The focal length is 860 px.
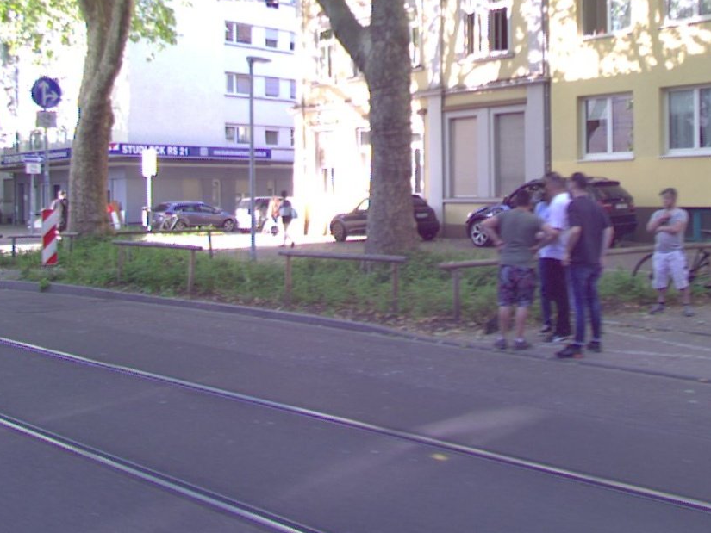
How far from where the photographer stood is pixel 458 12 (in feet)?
87.4

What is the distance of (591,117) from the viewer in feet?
76.3

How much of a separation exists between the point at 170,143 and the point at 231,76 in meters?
5.32

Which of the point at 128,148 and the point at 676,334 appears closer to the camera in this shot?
the point at 676,334

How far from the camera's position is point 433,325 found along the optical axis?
10388mm

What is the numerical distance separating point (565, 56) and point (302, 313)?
14743 millimetres

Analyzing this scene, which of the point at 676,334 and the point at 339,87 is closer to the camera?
the point at 676,334

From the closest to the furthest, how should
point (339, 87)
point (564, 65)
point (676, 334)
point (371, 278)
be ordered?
point (676, 334)
point (371, 278)
point (564, 65)
point (339, 87)

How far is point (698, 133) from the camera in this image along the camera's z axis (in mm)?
20855

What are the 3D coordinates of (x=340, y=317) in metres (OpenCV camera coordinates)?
(-0.17, 0.64, 11.40)

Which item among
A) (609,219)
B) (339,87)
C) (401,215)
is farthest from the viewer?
(339,87)

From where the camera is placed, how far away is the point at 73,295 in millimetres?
15654

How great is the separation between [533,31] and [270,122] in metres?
27.3

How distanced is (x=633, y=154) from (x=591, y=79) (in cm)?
244

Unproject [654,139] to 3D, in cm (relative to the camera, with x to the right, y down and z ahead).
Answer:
(779, -317, 2151)

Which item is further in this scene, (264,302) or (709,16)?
(709,16)

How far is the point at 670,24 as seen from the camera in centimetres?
2119

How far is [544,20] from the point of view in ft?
78.4

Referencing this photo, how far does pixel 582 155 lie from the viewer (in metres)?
23.5

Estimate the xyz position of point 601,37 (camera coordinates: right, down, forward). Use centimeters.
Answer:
(747, -674, 2505)

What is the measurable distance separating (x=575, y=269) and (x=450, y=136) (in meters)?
19.5

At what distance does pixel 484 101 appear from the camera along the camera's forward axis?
1024 inches

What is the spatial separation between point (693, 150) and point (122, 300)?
14253 mm
